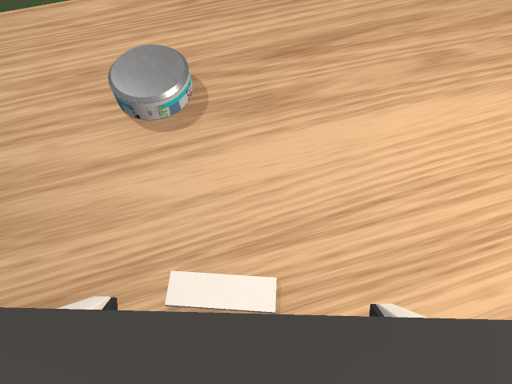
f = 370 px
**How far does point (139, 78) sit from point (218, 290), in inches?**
9 in.

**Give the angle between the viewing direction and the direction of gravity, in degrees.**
28°.

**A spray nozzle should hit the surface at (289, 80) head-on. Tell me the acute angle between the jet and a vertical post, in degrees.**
0°.

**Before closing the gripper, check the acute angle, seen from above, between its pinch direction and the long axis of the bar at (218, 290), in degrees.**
3°.

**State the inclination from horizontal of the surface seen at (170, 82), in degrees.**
0°.

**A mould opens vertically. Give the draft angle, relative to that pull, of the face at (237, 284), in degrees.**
90°.

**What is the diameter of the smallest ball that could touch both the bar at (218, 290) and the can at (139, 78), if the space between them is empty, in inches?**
7 in.

